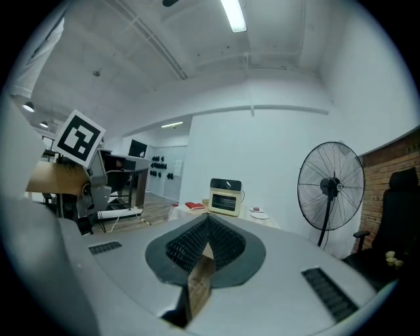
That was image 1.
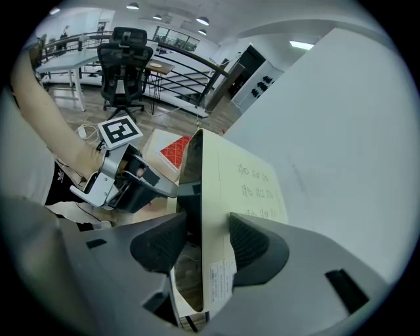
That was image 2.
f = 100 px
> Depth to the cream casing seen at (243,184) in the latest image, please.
0.15 m
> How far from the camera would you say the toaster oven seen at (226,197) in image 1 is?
0.74 m
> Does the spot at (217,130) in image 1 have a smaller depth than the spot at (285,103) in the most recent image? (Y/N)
N
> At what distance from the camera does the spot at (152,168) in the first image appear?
4.56 m
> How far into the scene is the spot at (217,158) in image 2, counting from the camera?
0.15 m
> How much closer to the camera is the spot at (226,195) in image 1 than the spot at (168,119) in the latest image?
0.81 m
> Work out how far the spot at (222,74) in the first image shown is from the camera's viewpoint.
1.52 m
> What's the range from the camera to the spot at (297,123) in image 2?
0.42 m
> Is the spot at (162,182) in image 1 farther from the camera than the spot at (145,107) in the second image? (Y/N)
Y
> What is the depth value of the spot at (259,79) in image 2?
2.97 m
